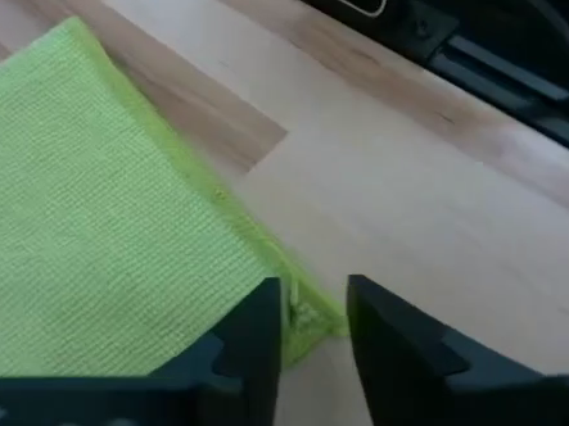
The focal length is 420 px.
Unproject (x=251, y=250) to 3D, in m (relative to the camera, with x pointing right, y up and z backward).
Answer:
(-0.010, -0.011, -0.125)

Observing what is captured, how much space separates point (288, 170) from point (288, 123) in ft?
0.064

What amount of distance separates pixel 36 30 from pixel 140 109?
0.239 feet

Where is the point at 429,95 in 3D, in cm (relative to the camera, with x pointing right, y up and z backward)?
(5.3, 4.3, -15.3)

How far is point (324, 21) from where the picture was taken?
0.172m

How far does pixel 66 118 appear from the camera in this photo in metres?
0.150

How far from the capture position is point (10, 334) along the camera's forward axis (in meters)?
0.117

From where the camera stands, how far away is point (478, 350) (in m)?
0.065

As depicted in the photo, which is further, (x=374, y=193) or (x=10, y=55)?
(x=10, y=55)

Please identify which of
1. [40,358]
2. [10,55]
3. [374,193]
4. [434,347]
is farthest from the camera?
[10,55]

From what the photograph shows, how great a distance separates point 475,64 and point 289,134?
0.075m

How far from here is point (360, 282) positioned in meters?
0.100

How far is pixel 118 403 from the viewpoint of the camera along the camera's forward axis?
0.113ft

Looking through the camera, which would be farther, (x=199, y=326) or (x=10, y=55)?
(x=10, y=55)

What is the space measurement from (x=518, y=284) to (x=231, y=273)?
84 mm

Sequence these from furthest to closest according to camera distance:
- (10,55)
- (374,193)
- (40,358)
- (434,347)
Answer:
(10,55) → (374,193) → (40,358) → (434,347)

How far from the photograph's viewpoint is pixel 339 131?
0.148m

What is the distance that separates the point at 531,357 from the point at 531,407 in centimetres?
8.7

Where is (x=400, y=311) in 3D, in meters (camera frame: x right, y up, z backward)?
(0.023, -0.019, -0.082)

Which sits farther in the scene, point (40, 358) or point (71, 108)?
point (71, 108)

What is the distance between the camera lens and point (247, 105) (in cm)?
15.4

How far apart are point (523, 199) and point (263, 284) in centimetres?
9.1

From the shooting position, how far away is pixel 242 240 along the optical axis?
127mm
